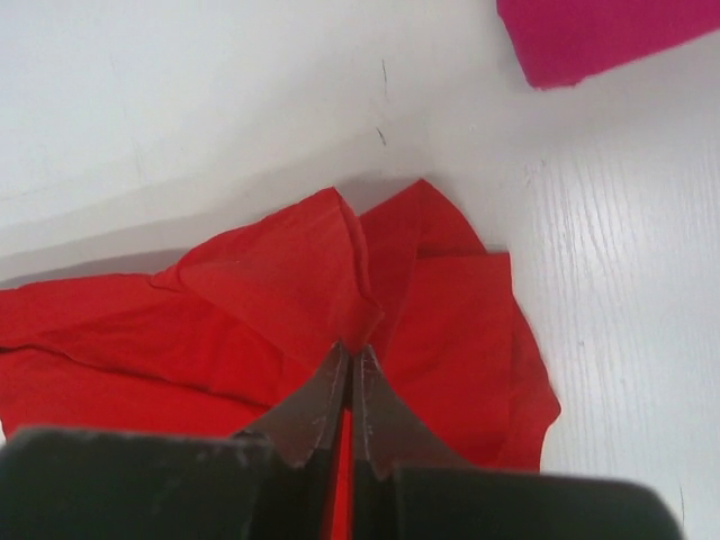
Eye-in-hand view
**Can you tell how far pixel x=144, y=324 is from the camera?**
41.8cm.

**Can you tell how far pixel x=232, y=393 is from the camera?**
40.4cm.

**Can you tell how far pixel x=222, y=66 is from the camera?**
32.1cm.

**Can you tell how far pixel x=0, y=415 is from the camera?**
46.7cm.

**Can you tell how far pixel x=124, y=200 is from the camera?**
38.4cm.

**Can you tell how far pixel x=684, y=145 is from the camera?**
24.3cm.

